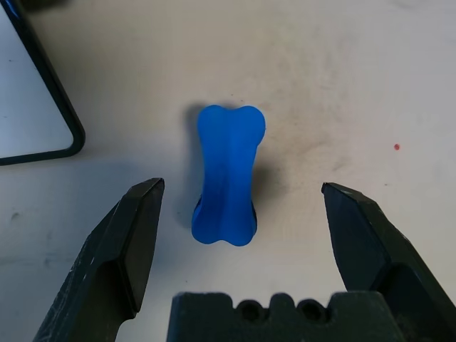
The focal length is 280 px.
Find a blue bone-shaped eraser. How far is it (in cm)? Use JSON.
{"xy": [226, 179], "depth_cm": 14.5}
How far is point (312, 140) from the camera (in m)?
0.164
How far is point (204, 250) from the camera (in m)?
0.166
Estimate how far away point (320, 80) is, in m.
0.163
